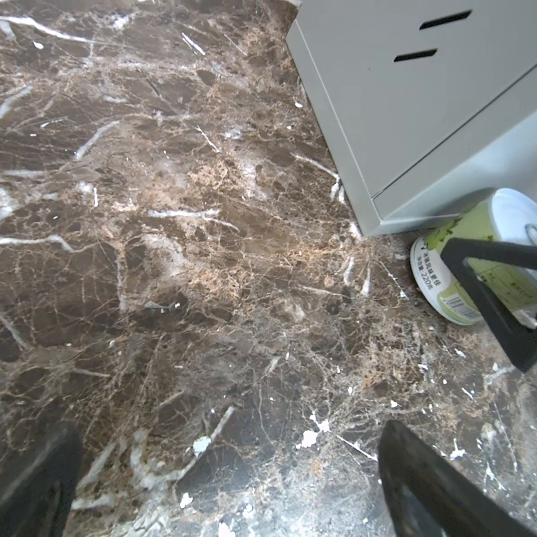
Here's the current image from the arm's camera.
Prompt: Tell me the up/down offset of the light-green tin at (518, 214) relative to the end effector's line of sight in the wrist image.
Response: 2.6 centimeters up

Prompt: What is the depth value of the light-green tin at (518, 214)?
Response: approx. 20.6 centimeters

Prompt: Which way should I jog the tool to line it up with the light-green tin at (518, 214), left or right?
Response: right

